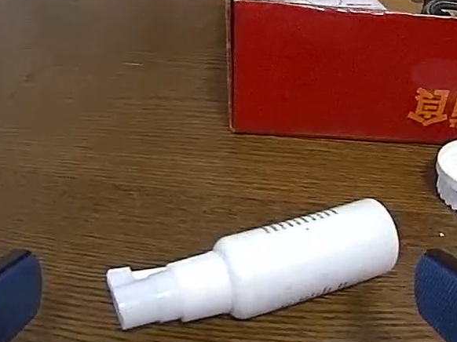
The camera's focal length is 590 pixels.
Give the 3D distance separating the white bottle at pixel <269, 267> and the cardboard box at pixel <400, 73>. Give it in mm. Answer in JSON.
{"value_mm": 122}

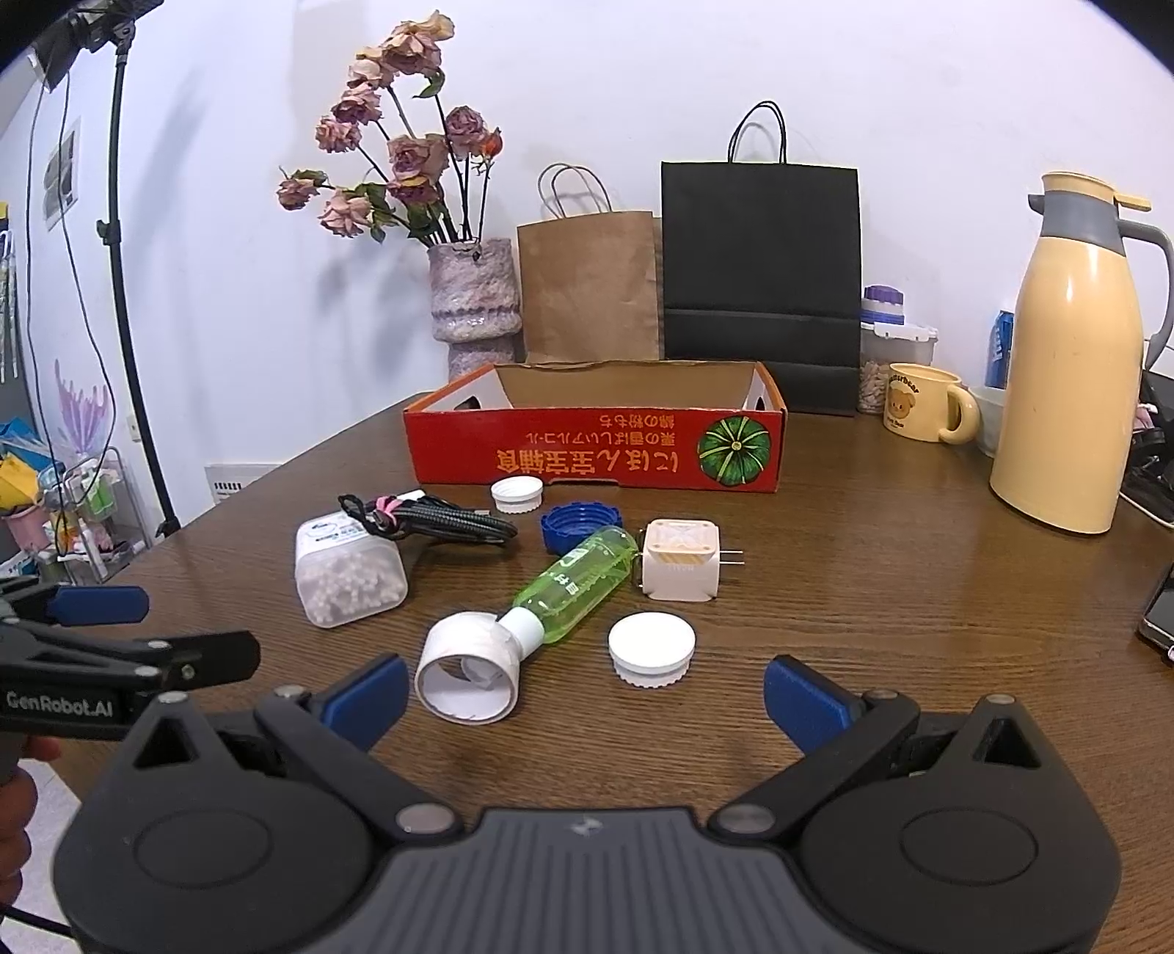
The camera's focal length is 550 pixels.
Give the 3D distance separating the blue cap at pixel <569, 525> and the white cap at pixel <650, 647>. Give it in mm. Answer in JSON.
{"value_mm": 135}

